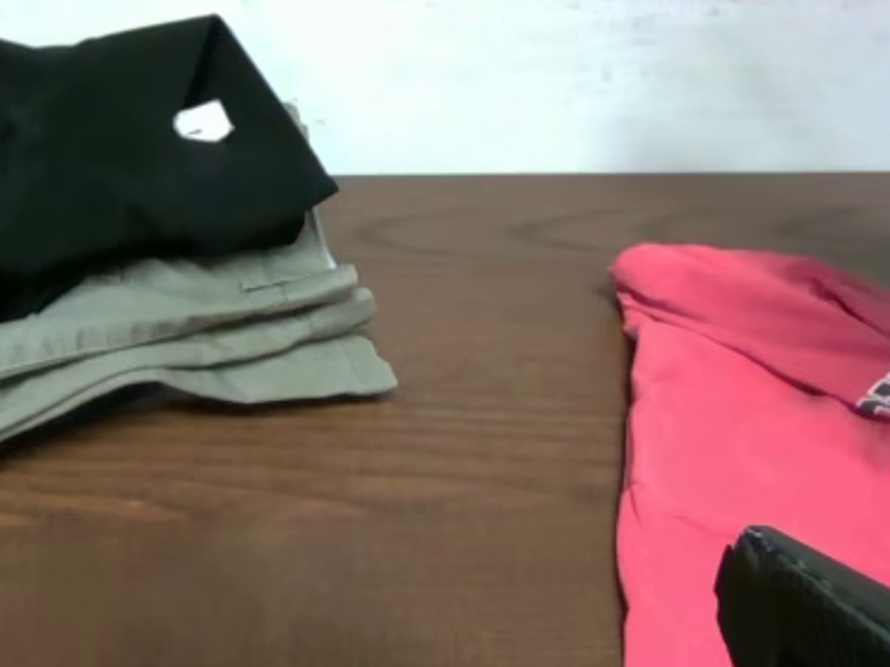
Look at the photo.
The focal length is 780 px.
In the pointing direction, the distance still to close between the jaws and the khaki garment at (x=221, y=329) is 24.0cm.
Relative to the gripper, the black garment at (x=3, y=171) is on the left.
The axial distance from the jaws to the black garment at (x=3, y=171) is 25.4cm.
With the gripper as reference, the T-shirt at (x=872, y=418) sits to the right.
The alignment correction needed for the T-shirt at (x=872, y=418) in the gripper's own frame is 25.3cm right and 14.7cm down.
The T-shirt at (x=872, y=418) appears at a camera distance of 37.6cm.
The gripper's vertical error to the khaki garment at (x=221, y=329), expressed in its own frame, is 9.7cm down.
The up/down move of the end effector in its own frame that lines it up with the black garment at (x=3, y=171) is 2.7cm down.
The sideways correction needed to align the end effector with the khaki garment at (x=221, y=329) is 6.0cm left.
